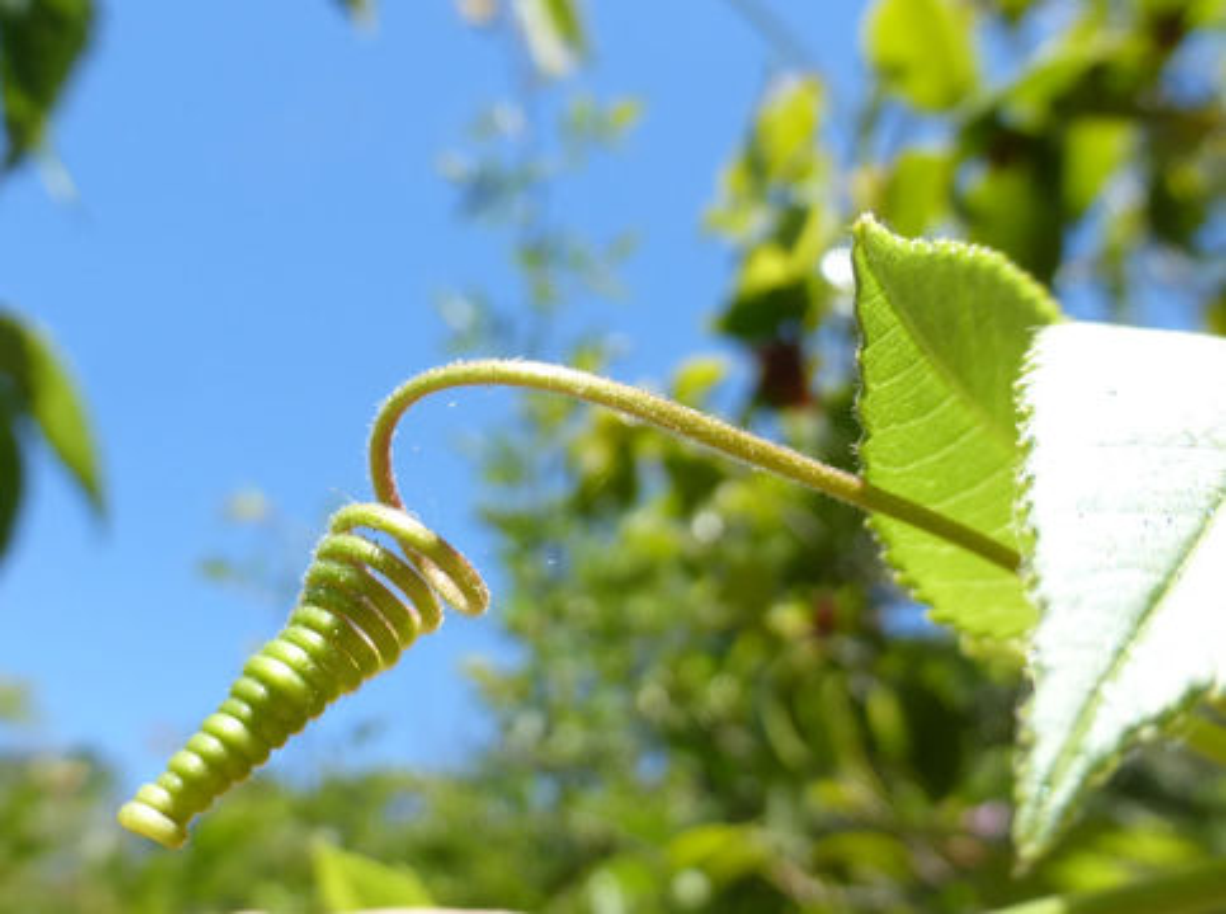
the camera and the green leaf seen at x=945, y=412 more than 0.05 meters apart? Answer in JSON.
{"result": true}

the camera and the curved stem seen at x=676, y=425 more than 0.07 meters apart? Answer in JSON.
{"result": true}

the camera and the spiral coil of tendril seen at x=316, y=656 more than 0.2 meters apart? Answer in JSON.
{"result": false}

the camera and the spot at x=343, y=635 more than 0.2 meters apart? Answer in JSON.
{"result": false}

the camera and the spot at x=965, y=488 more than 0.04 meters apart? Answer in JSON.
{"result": true}

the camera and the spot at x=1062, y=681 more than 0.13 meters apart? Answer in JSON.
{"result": false}

